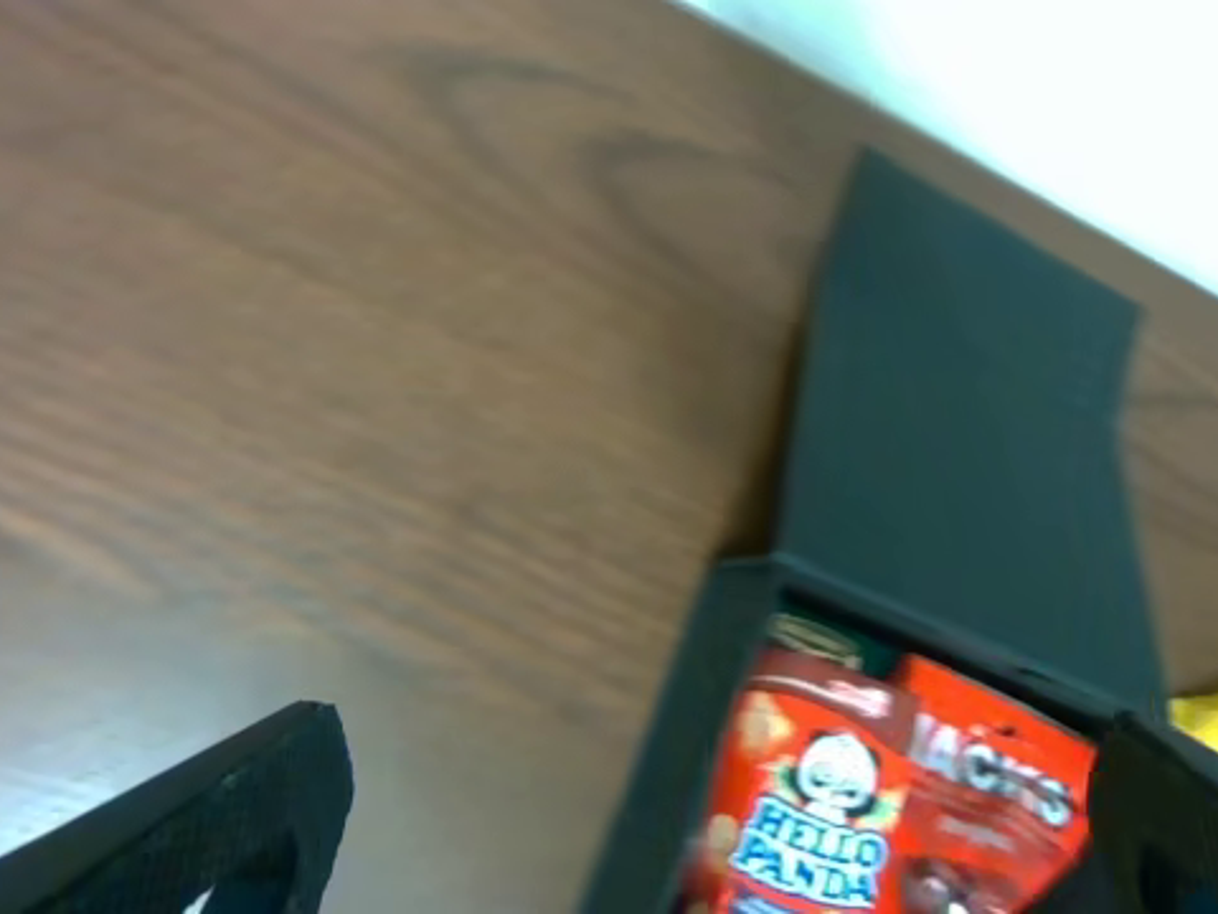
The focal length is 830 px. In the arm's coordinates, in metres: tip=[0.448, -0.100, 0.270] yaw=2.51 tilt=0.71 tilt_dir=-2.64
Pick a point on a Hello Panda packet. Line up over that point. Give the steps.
Hello Panda packet: at (795, 849)
Going straight down, the gripper lands at: (488, 640)
Offset right in the image ≈ 0.100 m
Offset up in the image ≈ -0.068 m
Image right, in the arm's axes = (cos(yaw), sin(yaw)) = (cos(2.51), sin(2.51)) = (-0.807, 0.590)
Image up, in the arm's axes = (-sin(yaw), cos(yaw)) = (-0.590, -0.807)
Move = offset right × image right + offset up × image up = 0.100 × (-0.807, 0.590) + (-0.068) × (-0.590, -0.807) = (-0.041, 0.114) m
Target = tip + move = (0.448, -0.100) + (-0.041, 0.114) = (0.407, 0.014) m
Distance to move = √((-0.041)² + 0.114²) = 0.121 m
Lined up before moving (within 0.02 m)? 0.121 ≥ 0.02, so no
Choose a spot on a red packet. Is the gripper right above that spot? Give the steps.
Red packet: at (993, 836)
Going straight down, the gripper lands at: (488, 640)
Offset right in the image ≈ 0.198 m
Offset up in the image ≈ -0.078 m
Image right, in the arm's axes = (cos(yaw), sin(yaw)) = (cos(2.51), sin(2.51)) = (-0.807, 0.590)
Image up, in the arm's axes = (-sin(yaw), cos(yaw)) = (-0.590, -0.807)
Move = offset right × image right + offset up × image up = 0.198 × (-0.807, 0.590) + (-0.078) × (-0.590, -0.807) = (-0.114, 0.180) m
Target = tip + move = (0.448, -0.100) + (-0.114, 0.180) = (0.334, 0.080) m
Distance to move = √((-0.114)² + 0.180²) = 0.213 m
Lined up (within 0.02 m)? 0.213 ≥ 0.02, so no
